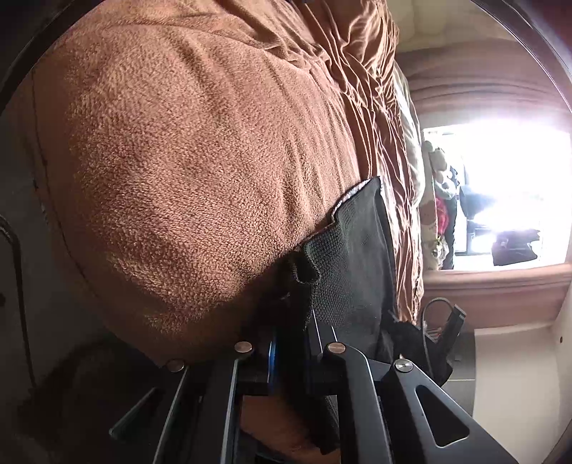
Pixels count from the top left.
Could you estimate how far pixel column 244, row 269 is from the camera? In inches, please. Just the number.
3.8
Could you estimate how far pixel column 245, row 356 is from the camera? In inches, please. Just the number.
2.9
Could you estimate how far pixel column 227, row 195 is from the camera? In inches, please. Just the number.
3.5
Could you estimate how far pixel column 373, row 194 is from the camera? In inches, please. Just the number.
11.7
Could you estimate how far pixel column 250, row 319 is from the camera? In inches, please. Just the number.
4.0
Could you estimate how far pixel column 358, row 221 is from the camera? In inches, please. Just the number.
9.4
